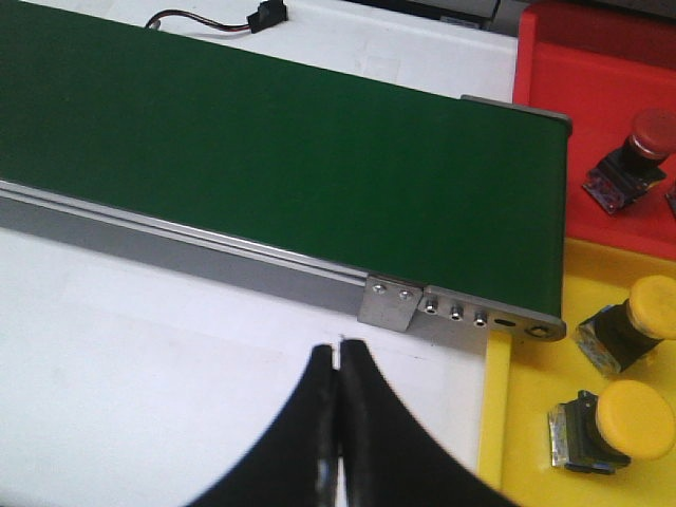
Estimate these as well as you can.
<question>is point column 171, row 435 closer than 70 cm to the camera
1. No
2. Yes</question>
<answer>2</answer>
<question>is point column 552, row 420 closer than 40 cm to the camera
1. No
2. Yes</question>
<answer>2</answer>
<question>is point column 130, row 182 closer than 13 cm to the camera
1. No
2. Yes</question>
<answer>1</answer>
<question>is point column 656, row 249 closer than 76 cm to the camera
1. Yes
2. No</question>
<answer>1</answer>
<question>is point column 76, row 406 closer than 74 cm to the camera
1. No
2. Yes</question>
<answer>2</answer>
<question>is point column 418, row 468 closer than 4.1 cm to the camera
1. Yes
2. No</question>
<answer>2</answer>
